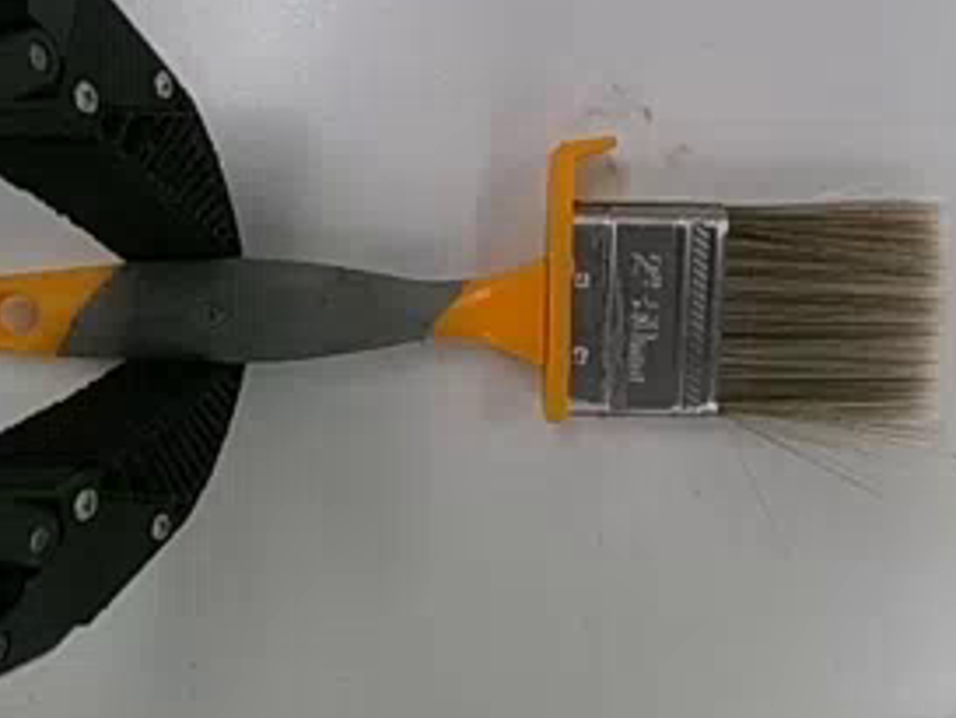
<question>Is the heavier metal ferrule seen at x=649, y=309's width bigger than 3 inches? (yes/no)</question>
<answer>no</answer>
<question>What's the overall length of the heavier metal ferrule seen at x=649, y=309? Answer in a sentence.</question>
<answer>It measures roughly 1.9 inches.</answer>
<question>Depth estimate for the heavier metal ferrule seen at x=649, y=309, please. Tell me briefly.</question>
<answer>Close to 6.7 inches.</answer>
